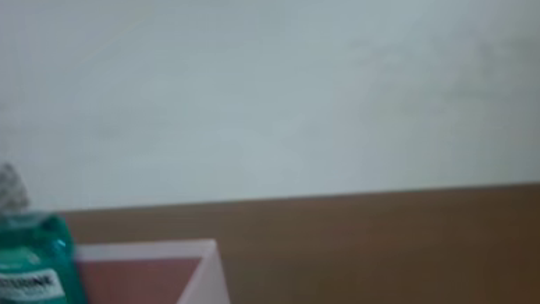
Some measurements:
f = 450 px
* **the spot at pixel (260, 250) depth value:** 533 mm
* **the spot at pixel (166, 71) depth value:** 629 mm
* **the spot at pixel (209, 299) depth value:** 349 mm
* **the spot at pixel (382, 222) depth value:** 548 mm
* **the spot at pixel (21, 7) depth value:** 637 mm
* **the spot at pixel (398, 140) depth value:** 599 mm
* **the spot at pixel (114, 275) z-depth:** 398 mm
